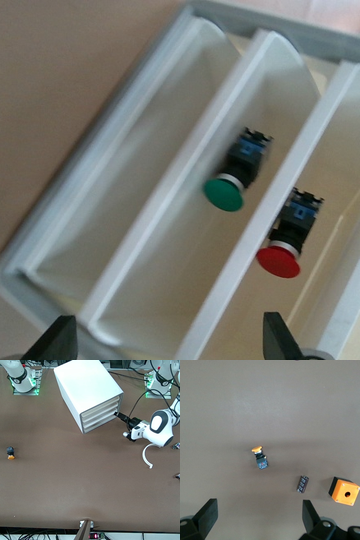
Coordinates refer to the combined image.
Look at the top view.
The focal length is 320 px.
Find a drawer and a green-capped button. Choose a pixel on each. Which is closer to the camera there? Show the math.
Drawer: at (341, 206), depth ≈ 42.7 cm
Green-capped button: at (234, 172), depth ≈ 27.6 cm
Depths: 27.6 < 42.7
Closer to the camera: green-capped button
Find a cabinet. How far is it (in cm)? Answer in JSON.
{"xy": [17, 280], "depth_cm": 23.1}
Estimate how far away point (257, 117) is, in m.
0.314
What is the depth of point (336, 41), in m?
0.229
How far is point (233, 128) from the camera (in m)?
0.276
